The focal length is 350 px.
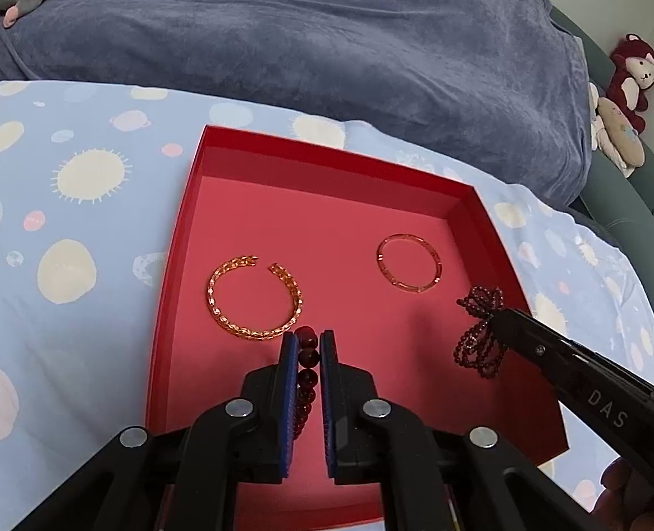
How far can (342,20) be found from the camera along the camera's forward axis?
80.6 cm

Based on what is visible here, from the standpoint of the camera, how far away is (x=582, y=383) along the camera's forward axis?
9.8 centimetres

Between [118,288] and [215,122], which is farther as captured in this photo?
[215,122]

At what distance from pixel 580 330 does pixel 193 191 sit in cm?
41.9

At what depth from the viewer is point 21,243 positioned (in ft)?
0.558

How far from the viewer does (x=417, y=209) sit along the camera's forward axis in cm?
31.7

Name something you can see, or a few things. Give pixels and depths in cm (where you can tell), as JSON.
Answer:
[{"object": "dark red bead bracelet", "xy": [306, 375]}, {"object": "red tray", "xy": [344, 242], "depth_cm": 26.8}, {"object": "gold chain bracelet", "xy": [255, 298]}, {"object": "thin orange bangle", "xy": [408, 261]}, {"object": "bunched small-bead dark red strand", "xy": [479, 333]}]

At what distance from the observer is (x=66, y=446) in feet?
0.402

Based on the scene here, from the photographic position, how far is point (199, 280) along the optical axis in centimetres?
20.7

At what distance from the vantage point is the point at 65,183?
210 millimetres

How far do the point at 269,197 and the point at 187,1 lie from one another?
798mm

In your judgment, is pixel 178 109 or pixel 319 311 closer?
pixel 319 311

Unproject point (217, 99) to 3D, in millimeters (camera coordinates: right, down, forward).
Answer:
(-119, -183, 336)

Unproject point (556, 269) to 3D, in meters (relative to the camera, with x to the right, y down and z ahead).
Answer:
(0.291, 0.008, 0.368)

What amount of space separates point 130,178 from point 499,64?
124.6 cm

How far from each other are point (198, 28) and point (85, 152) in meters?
0.549

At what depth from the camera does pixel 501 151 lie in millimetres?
872

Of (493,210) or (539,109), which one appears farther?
(539,109)
